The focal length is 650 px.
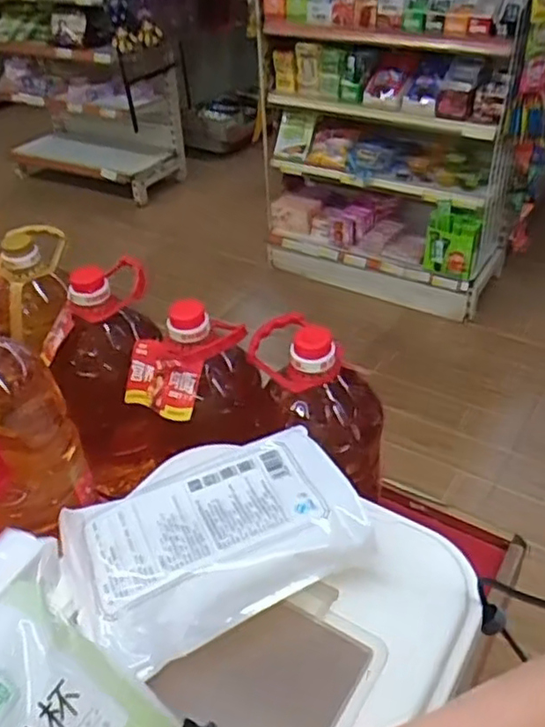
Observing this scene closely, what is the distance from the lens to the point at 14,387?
56.7 centimetres

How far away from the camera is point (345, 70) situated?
2.138 m

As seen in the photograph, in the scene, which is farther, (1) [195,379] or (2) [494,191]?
(2) [494,191]

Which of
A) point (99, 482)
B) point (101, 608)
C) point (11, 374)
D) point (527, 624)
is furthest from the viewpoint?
point (527, 624)

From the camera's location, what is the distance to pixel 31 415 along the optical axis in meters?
0.582

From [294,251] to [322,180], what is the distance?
1.107 feet

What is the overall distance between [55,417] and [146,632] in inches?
8.71

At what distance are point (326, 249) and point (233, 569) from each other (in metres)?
2.251

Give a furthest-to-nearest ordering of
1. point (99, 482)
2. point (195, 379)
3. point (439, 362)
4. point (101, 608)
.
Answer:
point (439, 362) → point (99, 482) → point (195, 379) → point (101, 608)

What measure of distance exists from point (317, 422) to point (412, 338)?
1768mm

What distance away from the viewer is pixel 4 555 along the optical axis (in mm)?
395

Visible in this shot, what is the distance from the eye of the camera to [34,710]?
12.54 inches

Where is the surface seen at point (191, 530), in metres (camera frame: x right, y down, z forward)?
(-0.064, 0.133, 0.522)

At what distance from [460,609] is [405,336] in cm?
194.9

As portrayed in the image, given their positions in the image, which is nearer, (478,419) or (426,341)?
(478,419)

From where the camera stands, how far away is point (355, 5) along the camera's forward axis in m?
1.938

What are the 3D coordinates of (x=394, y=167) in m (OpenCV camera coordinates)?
(0.455, -0.734, 2.425)

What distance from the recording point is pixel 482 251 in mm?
2529

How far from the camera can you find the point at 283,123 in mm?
2424

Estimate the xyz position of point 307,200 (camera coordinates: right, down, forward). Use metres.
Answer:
(0.142, -0.654, 2.603)

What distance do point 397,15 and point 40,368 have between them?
5.816 ft

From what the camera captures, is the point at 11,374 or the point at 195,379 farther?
the point at 195,379

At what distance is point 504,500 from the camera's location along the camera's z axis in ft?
6.075
